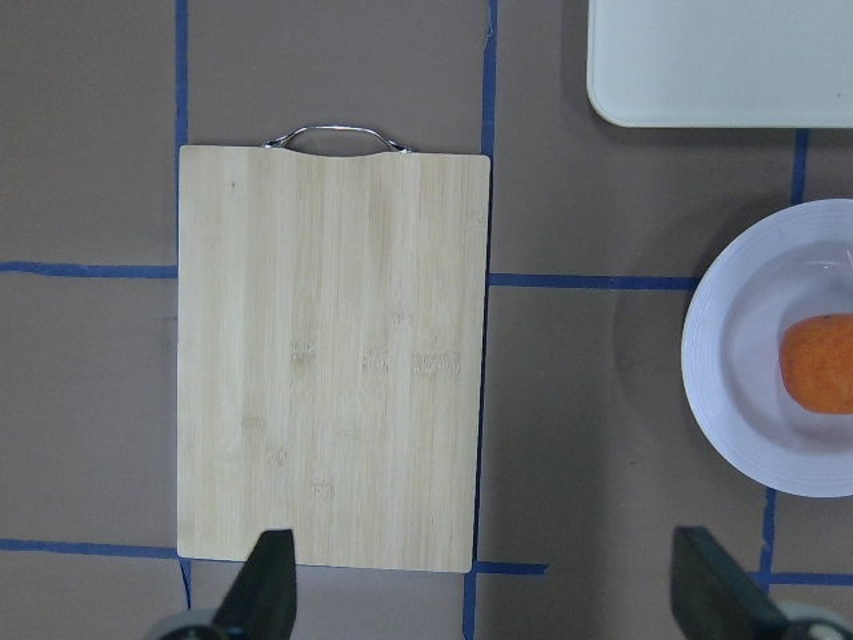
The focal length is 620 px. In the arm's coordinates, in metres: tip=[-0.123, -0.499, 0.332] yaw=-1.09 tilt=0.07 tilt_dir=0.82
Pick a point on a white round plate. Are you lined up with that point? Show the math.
White round plate: pixel (783, 274)
Going straight down, the gripper lands at: (459, 376)
Offset right in the image ≈ 0.245 m
Offset up in the image ≈ 0.074 m
Image right, in the arm's axes = (cos(yaw), sin(yaw)) = (cos(-1.09), sin(-1.09)) = (0.462, -0.887)
Image up, in the arm's axes = (-sin(yaw), cos(yaw)) = (0.887, 0.462)
Move = offset right × image right + offset up × image up = 0.245 × (0.462, -0.887) + 0.074 × (0.887, 0.462) = (0.179, -0.183) m
Goal = tip + move = (-0.123, -0.499) + (0.179, -0.183) = (0.056, -0.682) m
Distance to move = √(0.179² + (-0.183)²) = 0.256 m
Lined up (within 0.02 m)? 0.256 ≥ 0.02, so no
